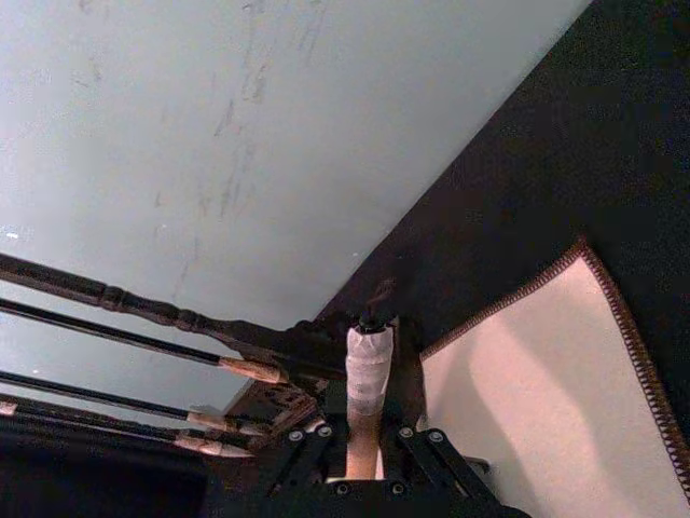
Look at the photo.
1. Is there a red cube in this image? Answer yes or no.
no
2. Can you tell how far the point at (33, 219) is from the camera in millimeters? Number only.
443
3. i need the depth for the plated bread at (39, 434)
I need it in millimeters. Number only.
not found
4. camera to the felt mat at (582, 357) distance pls
I need it in millimeters. Number only.
188
